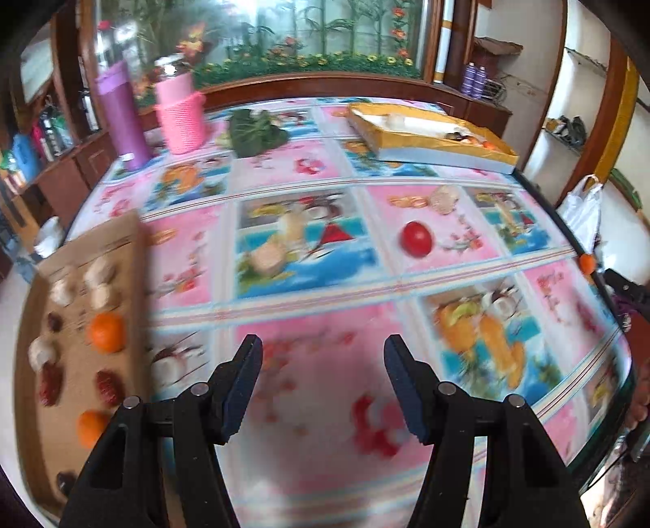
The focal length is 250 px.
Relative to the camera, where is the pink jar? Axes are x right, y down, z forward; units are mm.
(-236, -263, 294)
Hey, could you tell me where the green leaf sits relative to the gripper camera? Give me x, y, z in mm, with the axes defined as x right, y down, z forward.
(-103, -218, 328)
